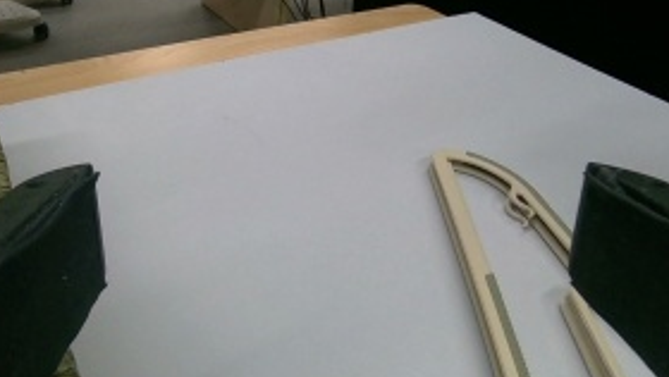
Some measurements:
what's the real distance the surface at 591,220 to the surface at 443,220
(in millimetres) Answer in a sentence. Answer: The distance from the surface at 591,220 to the surface at 443,220 is 290 millimetres.
Which of the two, the surface at 235,20 or the surface at 323,115, is further from the camera? Answer in a sentence. Answer: Seen from the camera, of the surface at 235,20 and the surface at 323,115 the further one is the surface at 235,20.
how far the surface at 235,20 from the surface at 323,115
(in millimetres) Answer in a sentence. Answer: The distance from the surface at 235,20 to the surface at 323,115 is 1708 millimetres.
